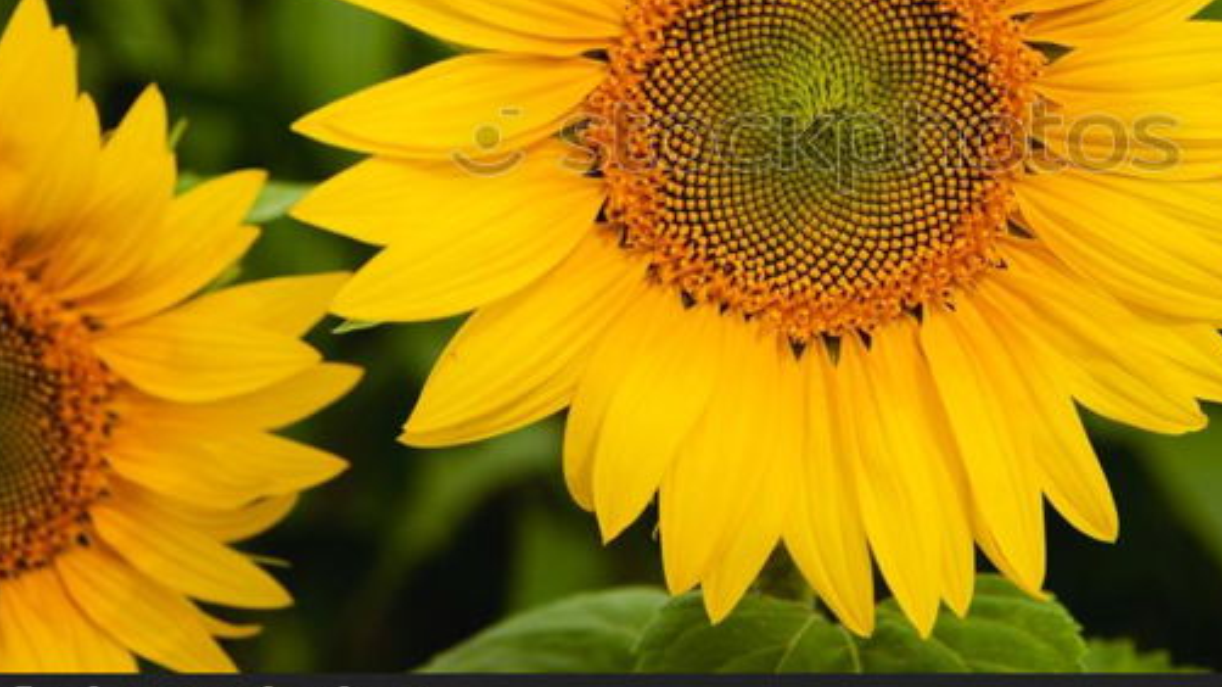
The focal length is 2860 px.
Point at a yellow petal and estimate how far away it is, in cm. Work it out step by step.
Pixel: (892, 490)
Endpoints: (848, 342), (931, 629)
Size in pixels = sqrt((931 - 848)**2 + (629 - 342)**2) = 299 px
True size ~ 5.4 cm
Depth = focal length * true size / size in pixels = 2860 * 5.4 / 299 = 51.7 cm
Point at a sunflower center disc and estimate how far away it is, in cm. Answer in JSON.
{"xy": [814, 115], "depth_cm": 54.0}
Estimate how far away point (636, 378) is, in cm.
51.5
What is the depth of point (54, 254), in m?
0.53
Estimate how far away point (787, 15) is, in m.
0.53
